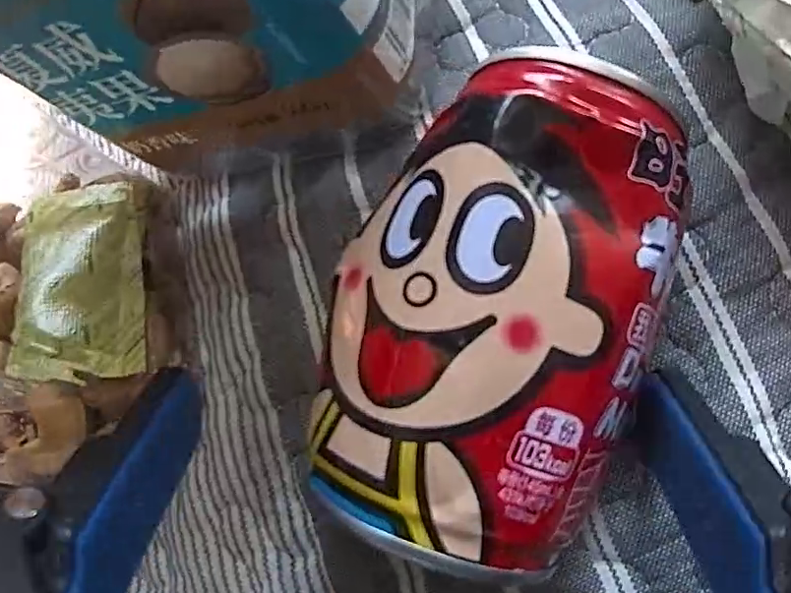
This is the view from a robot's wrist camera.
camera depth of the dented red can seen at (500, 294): 9.0 centimetres
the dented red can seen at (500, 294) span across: 5.6 centimetres
